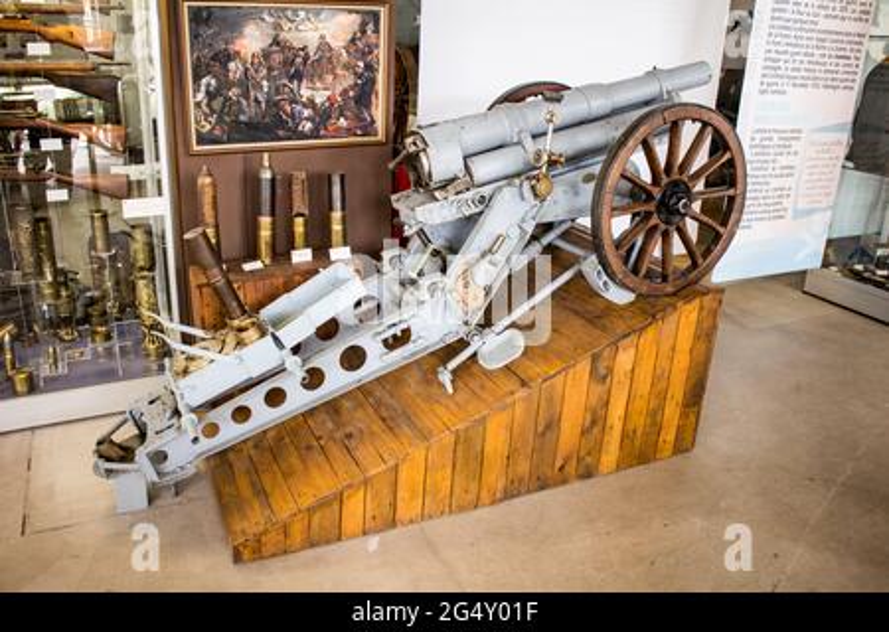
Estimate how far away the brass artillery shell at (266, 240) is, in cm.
356.1
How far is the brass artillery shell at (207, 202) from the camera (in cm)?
348.0
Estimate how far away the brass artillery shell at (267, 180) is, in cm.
350.2
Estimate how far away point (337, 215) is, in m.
3.65
